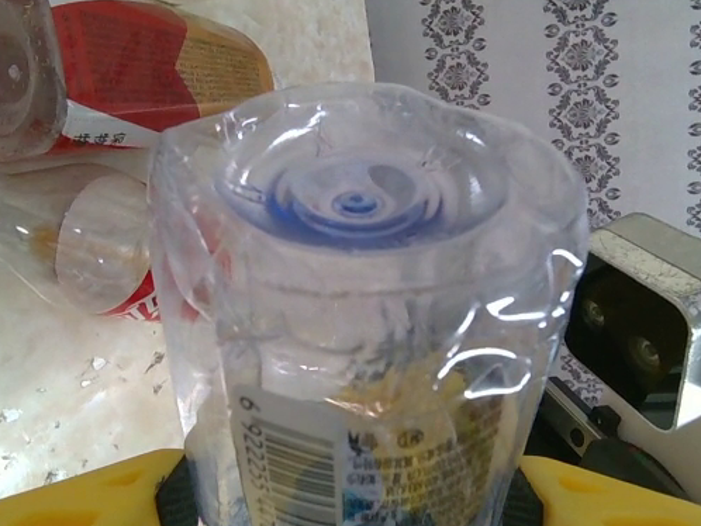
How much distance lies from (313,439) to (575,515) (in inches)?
1.41

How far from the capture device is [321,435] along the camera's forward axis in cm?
6.1

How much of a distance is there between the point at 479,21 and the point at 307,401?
643 mm

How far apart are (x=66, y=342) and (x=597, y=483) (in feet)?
0.797

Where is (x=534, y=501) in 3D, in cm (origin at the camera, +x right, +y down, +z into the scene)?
(2.6, 3.4, 7.8)

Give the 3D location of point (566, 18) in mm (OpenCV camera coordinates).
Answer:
(226, -255, 584)

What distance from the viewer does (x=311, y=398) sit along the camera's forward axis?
0.197 feet

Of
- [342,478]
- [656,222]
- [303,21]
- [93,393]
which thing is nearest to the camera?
[342,478]

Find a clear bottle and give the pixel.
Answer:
(356, 360)

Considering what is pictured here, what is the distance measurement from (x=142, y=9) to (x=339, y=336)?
211 mm

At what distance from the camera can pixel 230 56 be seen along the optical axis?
26.9cm

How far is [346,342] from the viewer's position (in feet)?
0.198

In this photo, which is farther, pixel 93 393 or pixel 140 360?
pixel 140 360

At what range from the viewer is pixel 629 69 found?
0.573 metres

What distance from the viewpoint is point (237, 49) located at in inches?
10.82

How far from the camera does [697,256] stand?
0.124 m

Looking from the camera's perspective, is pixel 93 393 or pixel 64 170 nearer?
pixel 64 170

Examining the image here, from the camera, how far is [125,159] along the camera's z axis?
0.828 feet
